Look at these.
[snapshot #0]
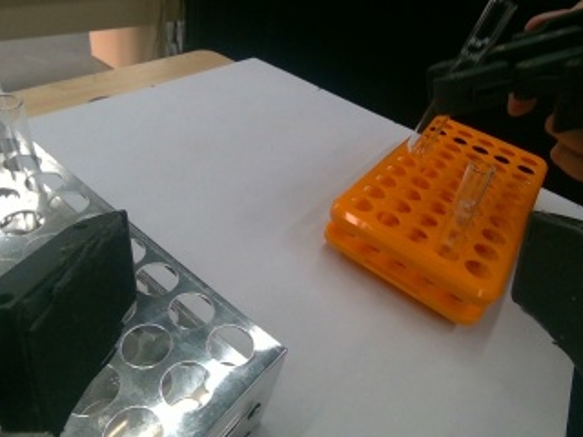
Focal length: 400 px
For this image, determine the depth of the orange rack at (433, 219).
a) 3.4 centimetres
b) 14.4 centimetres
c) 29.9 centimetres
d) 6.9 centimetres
c
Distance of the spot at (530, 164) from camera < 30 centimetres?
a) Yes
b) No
b
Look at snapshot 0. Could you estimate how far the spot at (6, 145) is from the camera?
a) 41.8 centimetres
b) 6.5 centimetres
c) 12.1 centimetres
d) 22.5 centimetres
d
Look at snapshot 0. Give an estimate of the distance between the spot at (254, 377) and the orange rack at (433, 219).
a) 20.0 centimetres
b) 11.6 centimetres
a
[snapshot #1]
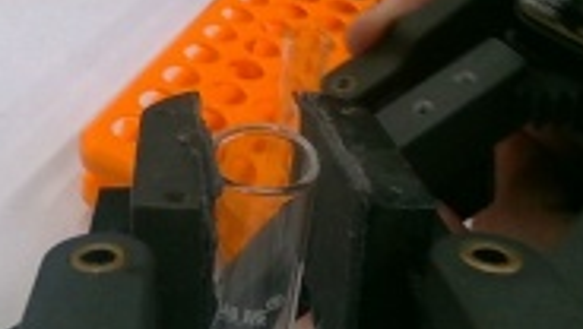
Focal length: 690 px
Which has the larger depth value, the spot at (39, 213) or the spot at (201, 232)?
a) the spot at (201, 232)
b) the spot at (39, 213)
b
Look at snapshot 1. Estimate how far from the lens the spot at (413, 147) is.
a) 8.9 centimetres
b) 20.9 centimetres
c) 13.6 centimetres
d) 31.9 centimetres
c
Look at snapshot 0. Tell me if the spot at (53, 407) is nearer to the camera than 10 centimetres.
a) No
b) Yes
b
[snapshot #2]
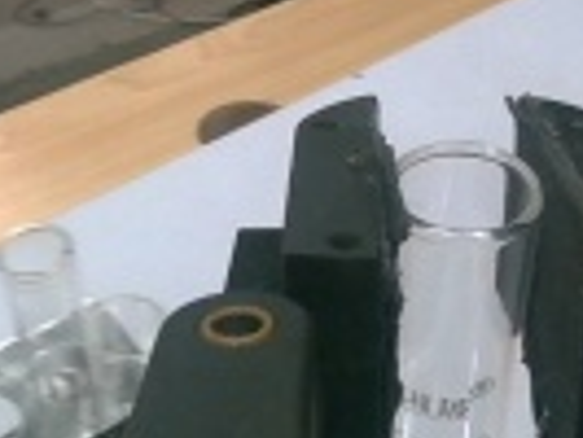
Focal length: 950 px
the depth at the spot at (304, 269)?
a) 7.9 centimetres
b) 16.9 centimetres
a
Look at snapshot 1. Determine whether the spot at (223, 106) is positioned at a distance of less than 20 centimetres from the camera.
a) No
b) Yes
a
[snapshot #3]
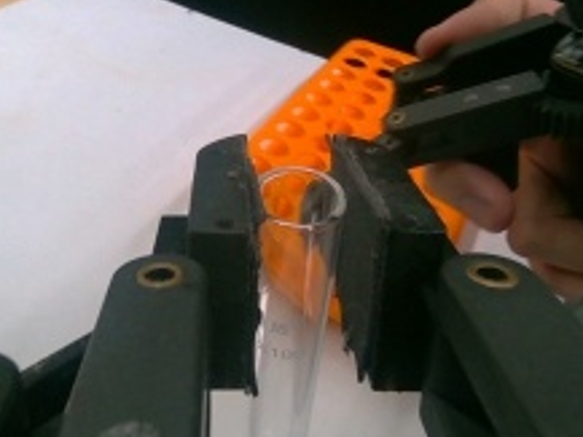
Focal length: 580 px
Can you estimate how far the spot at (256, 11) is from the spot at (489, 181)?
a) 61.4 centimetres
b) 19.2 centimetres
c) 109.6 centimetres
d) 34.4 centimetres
c
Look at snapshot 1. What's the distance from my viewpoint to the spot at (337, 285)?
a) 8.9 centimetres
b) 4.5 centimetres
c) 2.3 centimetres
a
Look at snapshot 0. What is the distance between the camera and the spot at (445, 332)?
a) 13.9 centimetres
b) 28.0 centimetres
b
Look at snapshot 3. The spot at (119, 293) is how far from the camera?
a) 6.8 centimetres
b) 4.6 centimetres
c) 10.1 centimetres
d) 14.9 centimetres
a
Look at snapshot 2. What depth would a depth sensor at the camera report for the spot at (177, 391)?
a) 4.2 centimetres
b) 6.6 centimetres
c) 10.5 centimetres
b
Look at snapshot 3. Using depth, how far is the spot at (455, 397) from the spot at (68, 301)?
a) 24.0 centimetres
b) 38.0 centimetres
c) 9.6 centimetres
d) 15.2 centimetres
a
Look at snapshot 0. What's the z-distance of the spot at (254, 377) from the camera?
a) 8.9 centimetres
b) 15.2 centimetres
b
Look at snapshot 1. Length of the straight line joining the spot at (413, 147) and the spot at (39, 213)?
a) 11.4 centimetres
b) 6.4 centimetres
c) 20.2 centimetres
c
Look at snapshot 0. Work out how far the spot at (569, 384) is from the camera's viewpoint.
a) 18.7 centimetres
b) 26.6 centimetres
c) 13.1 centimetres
b
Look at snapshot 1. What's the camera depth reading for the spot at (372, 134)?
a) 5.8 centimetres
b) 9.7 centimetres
b
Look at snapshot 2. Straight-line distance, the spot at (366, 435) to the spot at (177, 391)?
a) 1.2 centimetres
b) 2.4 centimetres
b
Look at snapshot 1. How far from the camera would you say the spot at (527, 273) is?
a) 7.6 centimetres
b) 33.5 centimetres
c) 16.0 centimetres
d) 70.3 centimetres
a
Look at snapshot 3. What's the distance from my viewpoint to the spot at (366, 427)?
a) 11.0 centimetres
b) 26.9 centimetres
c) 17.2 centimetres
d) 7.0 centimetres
b
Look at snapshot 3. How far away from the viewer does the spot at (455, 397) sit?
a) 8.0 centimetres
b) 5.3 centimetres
a
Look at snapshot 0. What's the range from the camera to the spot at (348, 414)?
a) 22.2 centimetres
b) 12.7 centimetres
a
